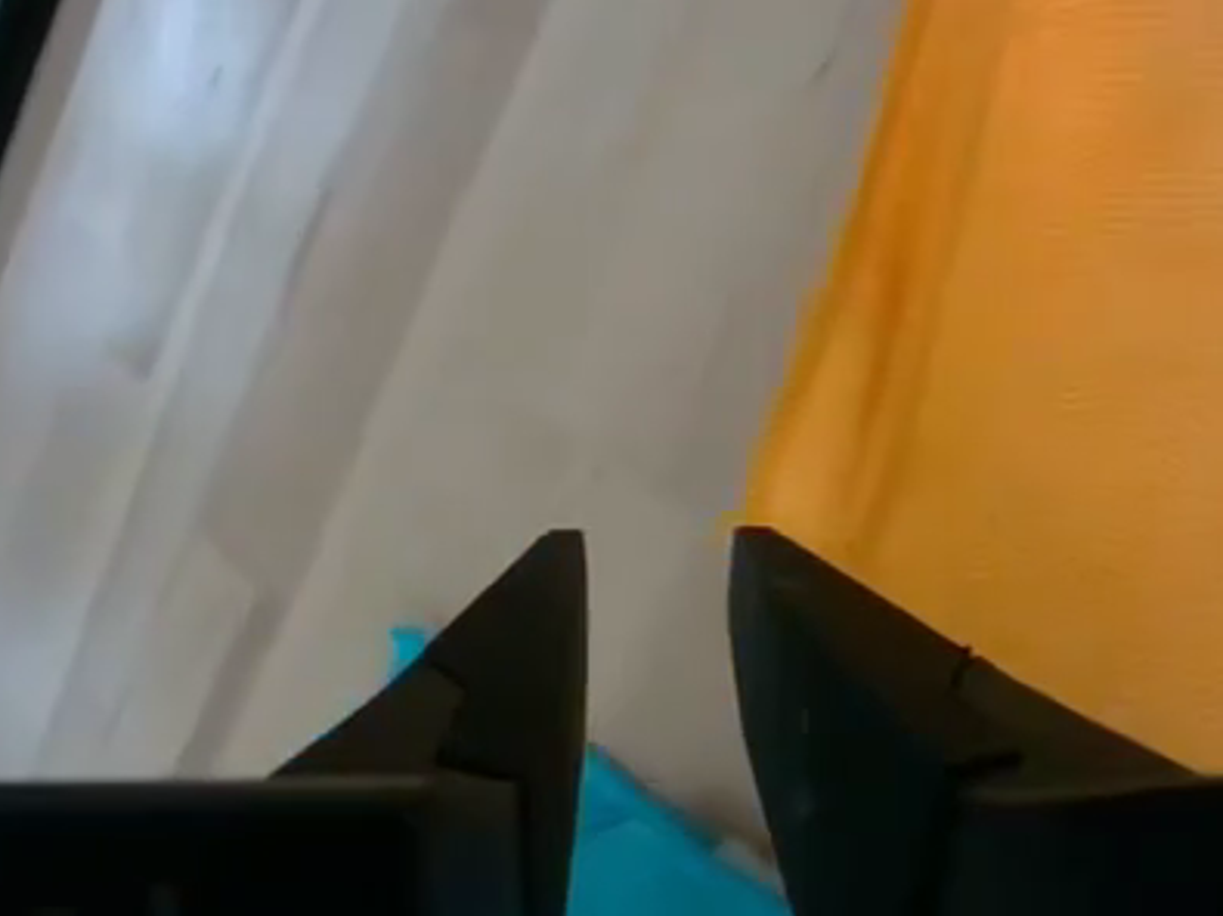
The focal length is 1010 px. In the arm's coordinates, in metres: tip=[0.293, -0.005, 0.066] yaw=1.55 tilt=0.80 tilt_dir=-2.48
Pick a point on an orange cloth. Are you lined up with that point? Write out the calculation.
Orange cloth: pixel (1156, 428)
Going straight down, the gripper lands at: (865, 608)
Offset right in the image ≈ 0.047 m
Offset up in the image ≈ 0.025 m
Image right, in the arm's axes = (cos(yaw), sin(yaw)) = (cos(1.55), sin(1.55)) = (0.021, 1.000)
Image up, in the arm's axes = (-sin(yaw), cos(yaw)) = (-1.000, 0.021)
Move = offset right · image right + offset up · image up = 0.047 · (0.021, 1.000) + 0.025 · (-1.000, 0.021) = (-0.024, 0.048) m
Goal = tip + move = (0.293, -0.005) + (-0.024, 0.048) = (0.269, 0.043) m
Distance to move = √((-0.024)² + 0.048²) = 0.054 m
Lined up (within 0.02 m)? 0.054 ≥ 0.02, so no
